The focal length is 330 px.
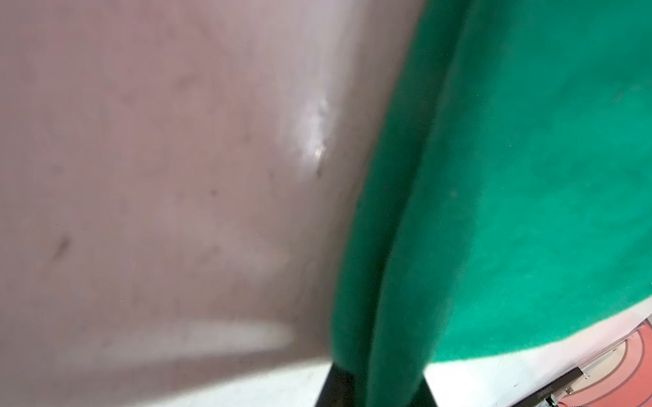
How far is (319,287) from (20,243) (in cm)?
4.8

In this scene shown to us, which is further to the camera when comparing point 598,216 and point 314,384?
point 314,384

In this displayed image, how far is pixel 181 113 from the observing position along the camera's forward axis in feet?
0.135

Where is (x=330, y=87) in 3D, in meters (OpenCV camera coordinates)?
(0.001, -0.015, 0.044)

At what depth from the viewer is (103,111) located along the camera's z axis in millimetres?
39

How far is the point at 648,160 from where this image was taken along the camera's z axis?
0.195ft

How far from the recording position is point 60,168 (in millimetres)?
42

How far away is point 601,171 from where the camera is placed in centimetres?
5.8

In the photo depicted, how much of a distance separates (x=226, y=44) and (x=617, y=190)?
79mm

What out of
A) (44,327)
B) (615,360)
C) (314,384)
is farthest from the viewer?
(615,360)

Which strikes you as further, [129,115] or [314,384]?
[314,384]

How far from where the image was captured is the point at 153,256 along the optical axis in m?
0.055

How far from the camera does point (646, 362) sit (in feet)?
1.755

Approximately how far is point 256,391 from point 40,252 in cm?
6.7

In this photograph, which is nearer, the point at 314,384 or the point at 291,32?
the point at 291,32

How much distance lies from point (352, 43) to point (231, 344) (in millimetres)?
64

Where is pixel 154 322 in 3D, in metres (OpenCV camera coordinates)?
(-0.029, 0.019, 0.065)

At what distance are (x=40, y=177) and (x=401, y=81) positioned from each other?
0.044m

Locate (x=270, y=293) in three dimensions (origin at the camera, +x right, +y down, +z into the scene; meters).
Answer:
(-0.010, 0.017, 0.072)

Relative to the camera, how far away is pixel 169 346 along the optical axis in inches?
2.79

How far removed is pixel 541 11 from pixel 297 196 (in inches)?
1.69

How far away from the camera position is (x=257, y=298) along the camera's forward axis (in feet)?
0.233

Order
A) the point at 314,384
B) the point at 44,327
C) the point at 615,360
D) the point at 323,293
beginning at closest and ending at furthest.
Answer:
the point at 44,327 → the point at 323,293 → the point at 314,384 → the point at 615,360
